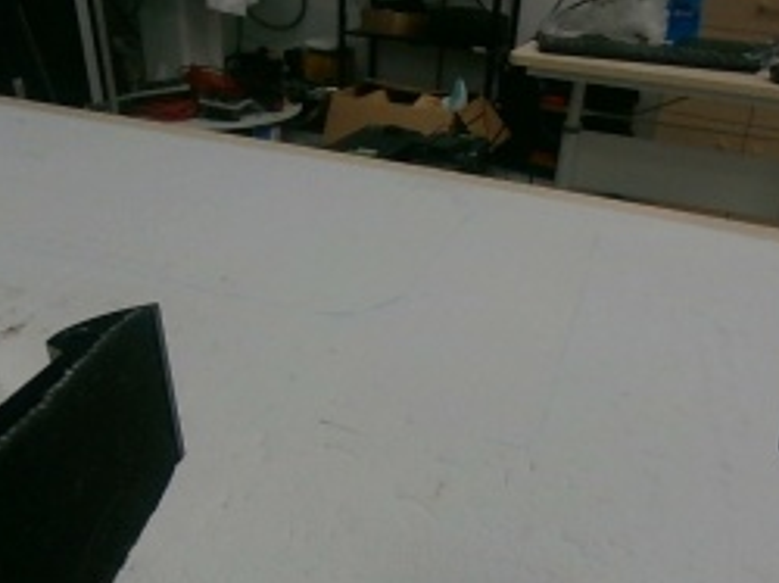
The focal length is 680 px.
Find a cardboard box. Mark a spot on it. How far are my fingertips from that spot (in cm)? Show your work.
Where the fingertips would meet: pixel (479, 409), depth ≈ 11.2 cm
Cardboard box: pixel (369, 104), depth ≈ 248.6 cm
Forward = object depth - fingertip depth = 248.6 - 11.2 = 237.4 cm
Right of the fingertips ≈ -21.8 cm
Down from the fingertips ≈ -98.2 cm
Total distance = sqrt(forward^2 + right^2 + down^2) = sqrt(237.4^2 + (-21.8)^2 + (-98.2)^2) = 257.8 cm
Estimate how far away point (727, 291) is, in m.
0.323
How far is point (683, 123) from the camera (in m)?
2.204
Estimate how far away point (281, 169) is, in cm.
43.3
